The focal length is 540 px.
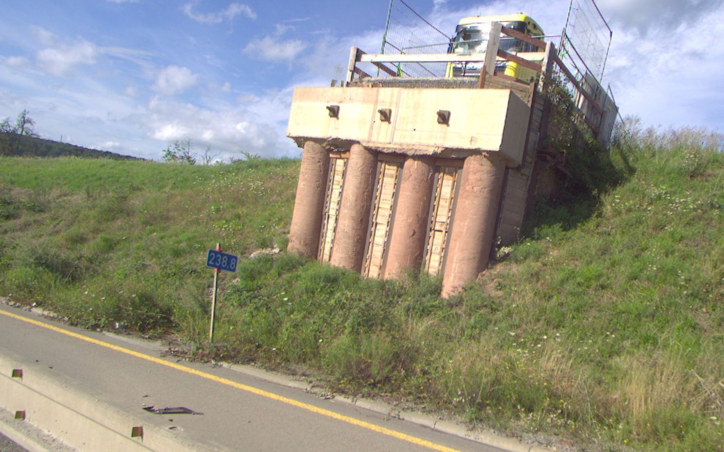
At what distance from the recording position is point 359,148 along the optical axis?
13202 millimetres

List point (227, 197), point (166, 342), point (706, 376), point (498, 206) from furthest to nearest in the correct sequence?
point (227, 197) → point (498, 206) → point (166, 342) → point (706, 376)

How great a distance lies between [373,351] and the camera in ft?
21.8

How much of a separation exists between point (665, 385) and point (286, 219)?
11.6m

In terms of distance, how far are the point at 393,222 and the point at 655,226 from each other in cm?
581

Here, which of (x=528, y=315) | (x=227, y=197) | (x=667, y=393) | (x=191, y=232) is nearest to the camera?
(x=667, y=393)

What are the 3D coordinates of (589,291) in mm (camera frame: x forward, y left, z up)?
(9756, -4313, -1163)

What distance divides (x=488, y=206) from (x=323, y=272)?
158 inches

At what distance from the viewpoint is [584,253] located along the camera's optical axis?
1081cm

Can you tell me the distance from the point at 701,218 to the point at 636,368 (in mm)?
5563

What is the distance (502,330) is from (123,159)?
32946 mm

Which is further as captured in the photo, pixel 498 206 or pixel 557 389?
pixel 498 206

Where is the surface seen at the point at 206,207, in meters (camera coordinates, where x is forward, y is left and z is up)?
(18.61, 5.03, 0.55)

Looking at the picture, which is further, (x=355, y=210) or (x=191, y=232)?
(x=191, y=232)

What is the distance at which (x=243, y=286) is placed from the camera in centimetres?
1290

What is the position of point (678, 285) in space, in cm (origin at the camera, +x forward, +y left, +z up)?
(912, -572, -101)

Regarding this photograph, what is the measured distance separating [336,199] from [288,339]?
6578 millimetres

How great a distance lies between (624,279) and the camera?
31.8 feet

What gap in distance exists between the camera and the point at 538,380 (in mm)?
5988

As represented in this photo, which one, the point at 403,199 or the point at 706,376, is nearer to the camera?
the point at 706,376

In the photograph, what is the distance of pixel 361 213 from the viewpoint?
515 inches

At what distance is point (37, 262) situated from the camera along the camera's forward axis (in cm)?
1158

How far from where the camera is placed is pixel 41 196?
95.6ft
